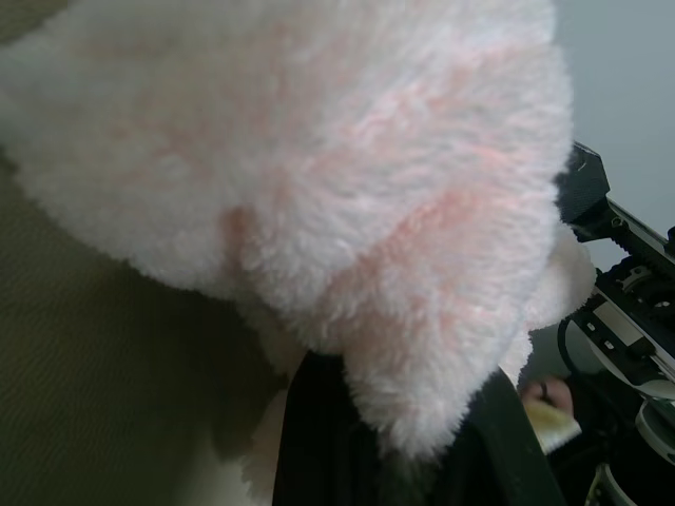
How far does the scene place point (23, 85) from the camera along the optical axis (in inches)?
2.71

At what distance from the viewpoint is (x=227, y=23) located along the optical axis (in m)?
0.06

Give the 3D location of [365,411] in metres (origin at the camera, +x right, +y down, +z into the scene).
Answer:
(0.004, 0.022, 0.059)

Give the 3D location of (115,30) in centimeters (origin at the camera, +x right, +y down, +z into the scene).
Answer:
(-3.6, -3.6, 6.6)

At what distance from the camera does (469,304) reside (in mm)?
57

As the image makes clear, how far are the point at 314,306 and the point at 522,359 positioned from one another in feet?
0.19

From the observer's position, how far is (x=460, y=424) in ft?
0.19

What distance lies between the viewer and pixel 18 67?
0.07m

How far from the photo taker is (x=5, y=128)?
0.228 ft

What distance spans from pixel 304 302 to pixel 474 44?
0.139ft

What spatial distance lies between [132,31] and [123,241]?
34mm

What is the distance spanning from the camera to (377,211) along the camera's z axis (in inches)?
2.14

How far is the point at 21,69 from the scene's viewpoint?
7.0cm

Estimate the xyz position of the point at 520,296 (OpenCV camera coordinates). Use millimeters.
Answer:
(27, 6, 61)

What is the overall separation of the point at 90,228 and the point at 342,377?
4.5 centimetres

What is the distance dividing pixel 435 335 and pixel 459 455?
0.73 inches

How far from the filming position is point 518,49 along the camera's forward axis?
0.06m
